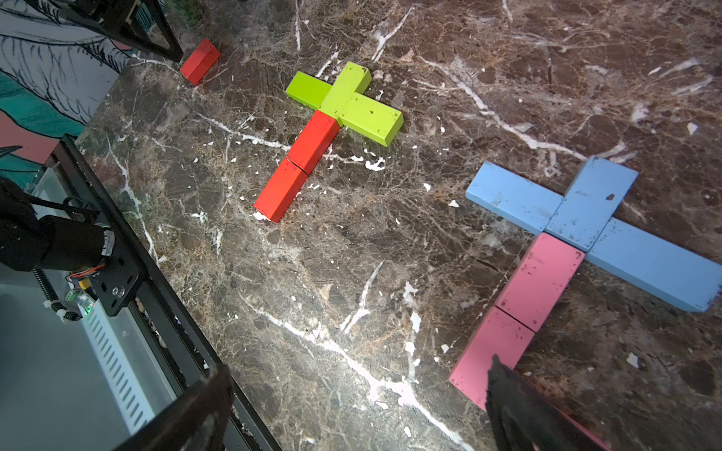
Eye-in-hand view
Distance and direction, both horizontal and vertical, from the gripper's aim to the lime green block at (369, 118)? Give it in centimetres. Answer in a sentence.
Jog 1.0 cm to the right and 6.9 cm up.
In gripper-forward terms, how far away is the lime green block at (369, 118) from the tips? Give it in centimetres. Tell me briefly.
21.2 cm.
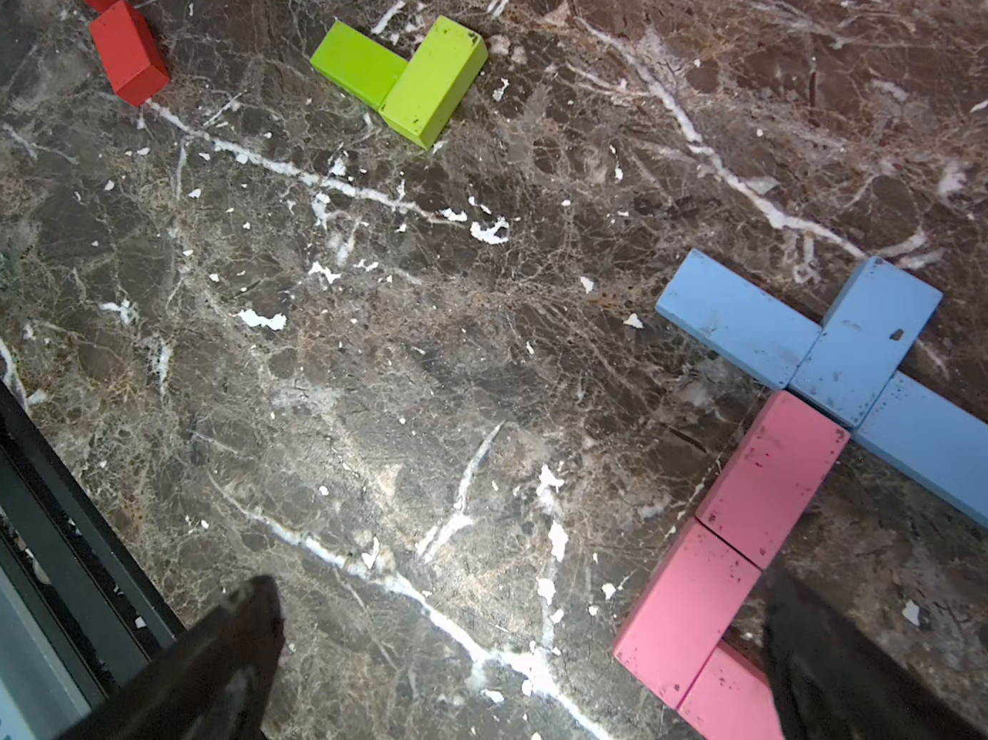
Distance and direction, both horizontal and vertical, from the gripper's aim to the lime green block at (427, 93)? Give it in centimetres. Answer in a sentence.
Jog 5.0 cm to the left and 7.7 cm up.
In gripper-forward terms, how far away is the lime green block at (427, 93) from the tips? Give it in centimetres. Tell me briefly.
21.3 cm.
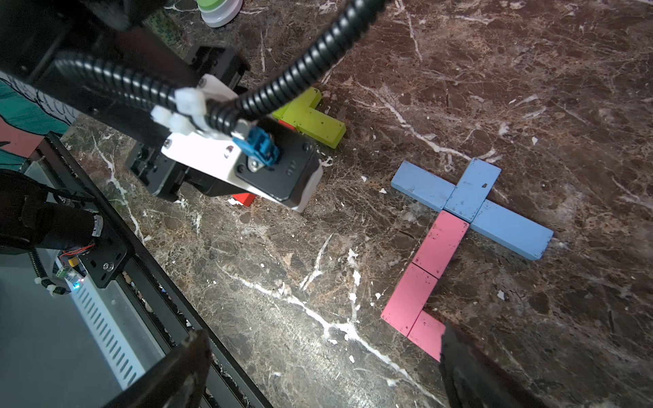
In gripper-forward terms, how far away is the red block at (427, 332) from the tips? Give it in centimetres. Tell me briefly.
8.3 cm.
